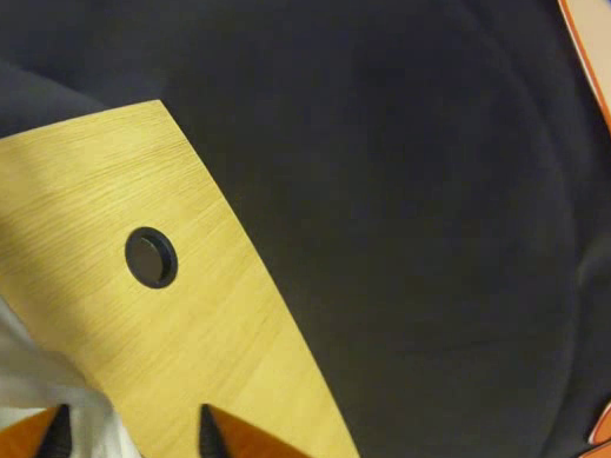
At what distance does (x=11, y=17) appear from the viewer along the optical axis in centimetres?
23.3

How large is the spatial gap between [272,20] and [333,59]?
64 mm

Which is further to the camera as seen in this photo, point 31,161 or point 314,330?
point 314,330

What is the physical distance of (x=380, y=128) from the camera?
1.019ft

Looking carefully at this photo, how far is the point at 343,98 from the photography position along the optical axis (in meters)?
0.31

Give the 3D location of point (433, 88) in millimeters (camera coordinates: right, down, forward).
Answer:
(116, -123, 277)

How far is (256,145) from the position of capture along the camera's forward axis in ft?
1.18

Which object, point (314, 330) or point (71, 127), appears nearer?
point (71, 127)

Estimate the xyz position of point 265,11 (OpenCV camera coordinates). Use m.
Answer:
(-0.012, -0.214, 0.282)

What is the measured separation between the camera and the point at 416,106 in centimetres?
29.0

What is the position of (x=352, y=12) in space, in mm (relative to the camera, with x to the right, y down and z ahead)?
(61, -197, 268)

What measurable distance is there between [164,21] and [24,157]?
0.21 metres

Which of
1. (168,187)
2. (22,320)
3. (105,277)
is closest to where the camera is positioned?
(22,320)

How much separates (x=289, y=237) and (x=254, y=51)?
0.21 m

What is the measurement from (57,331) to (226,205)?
243mm

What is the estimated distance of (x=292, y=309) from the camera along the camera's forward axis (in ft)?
1.45

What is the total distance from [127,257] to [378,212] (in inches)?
8.93

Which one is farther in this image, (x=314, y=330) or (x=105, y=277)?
(x=314, y=330)

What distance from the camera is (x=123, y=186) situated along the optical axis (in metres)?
0.30

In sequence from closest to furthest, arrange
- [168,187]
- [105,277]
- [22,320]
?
[22,320] → [105,277] → [168,187]

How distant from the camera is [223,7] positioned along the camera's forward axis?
11.32 inches

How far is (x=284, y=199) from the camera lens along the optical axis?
378 millimetres

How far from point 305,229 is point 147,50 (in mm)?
261
